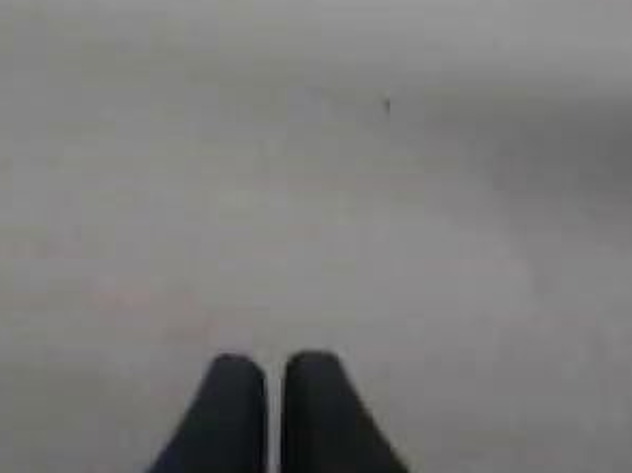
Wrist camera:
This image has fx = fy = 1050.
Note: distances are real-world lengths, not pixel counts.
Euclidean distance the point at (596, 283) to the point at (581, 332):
3.3 centimetres
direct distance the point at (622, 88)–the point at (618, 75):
1.6 centimetres
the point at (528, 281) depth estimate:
43.4 centimetres
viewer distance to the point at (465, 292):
42.4 centimetres
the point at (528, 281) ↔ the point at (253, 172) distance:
12.7 centimetres
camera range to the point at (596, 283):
43.8 centimetres
